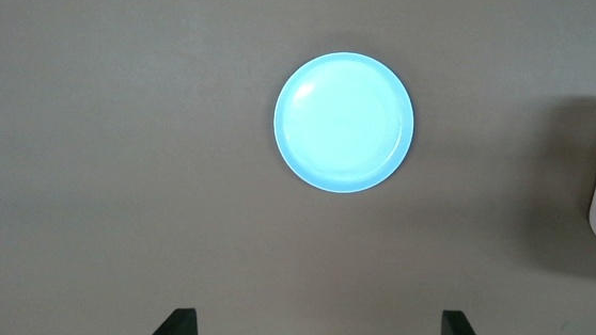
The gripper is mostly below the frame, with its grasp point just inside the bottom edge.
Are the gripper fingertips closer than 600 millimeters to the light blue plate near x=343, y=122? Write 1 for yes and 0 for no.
1
